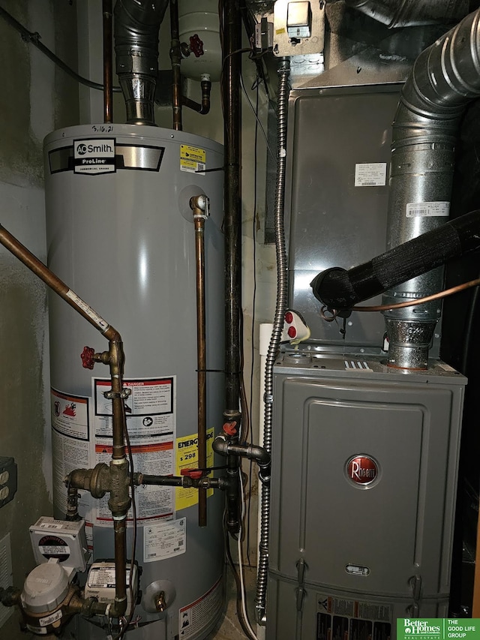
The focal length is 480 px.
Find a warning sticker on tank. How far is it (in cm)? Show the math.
Position in the image: (142, 439)
Edges: (137, 379), (145, 523)
Span in the image = √((145 − 137)² + (523 − 379)²) = 144 px
Actual span ≈ 38.3 cm
Depth = focal length × actual span ÷ span in the image = 480 × 38.3 ÷ 144 = 127.7 cm
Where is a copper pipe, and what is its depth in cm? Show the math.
Position in the image: (201, 347)
Edges: (199, 196), (203, 524)
Span in the image = √((203 − 199)² + (524 − 196)²) = 328 px
Actual span ≈ 90.6 cm
Depth = focal length × actual span ÷ span in the image = 480 × 90.6 ÷ 328 = 132.6 cm
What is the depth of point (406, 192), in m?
1.084
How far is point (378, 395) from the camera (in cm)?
103.3
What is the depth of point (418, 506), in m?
1.038
